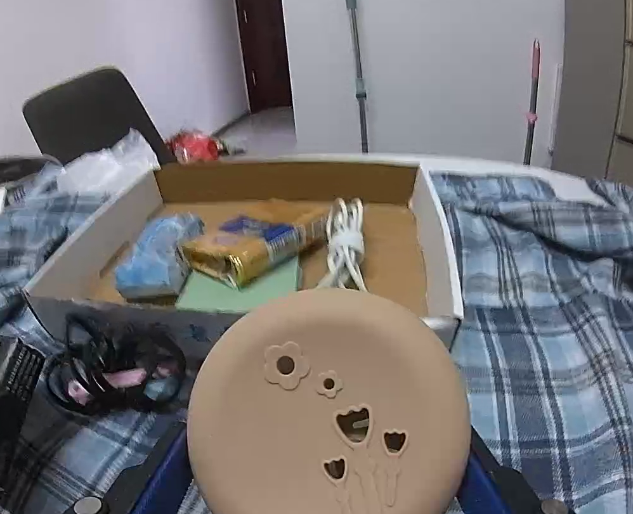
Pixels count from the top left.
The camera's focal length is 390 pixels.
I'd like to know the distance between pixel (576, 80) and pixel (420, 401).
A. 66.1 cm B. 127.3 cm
B
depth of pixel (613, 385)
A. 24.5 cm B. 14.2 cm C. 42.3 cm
B
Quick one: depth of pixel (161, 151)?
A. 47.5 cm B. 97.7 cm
B
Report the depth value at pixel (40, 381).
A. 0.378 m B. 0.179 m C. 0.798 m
B
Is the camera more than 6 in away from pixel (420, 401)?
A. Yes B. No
B
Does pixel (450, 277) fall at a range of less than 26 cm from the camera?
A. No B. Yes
B
